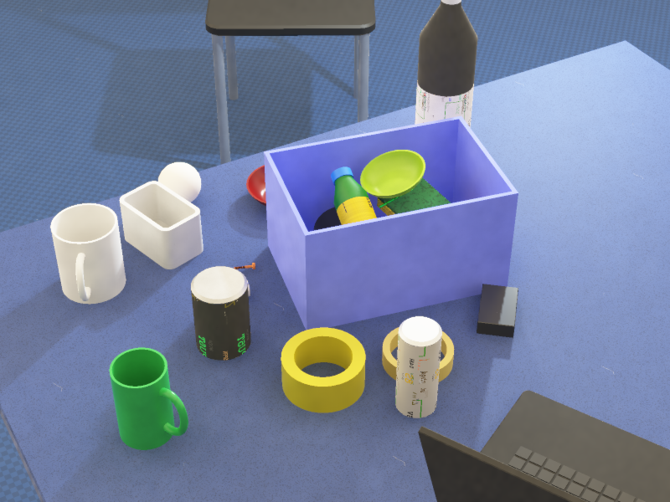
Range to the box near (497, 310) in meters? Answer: around 1.66 m
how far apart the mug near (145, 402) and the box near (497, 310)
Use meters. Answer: around 0.51 m
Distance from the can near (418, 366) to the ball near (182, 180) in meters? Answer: around 0.56 m
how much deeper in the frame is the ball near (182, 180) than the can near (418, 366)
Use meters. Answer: around 0.37 m
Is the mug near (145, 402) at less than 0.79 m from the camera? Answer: no
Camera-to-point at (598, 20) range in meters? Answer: around 4.06 m
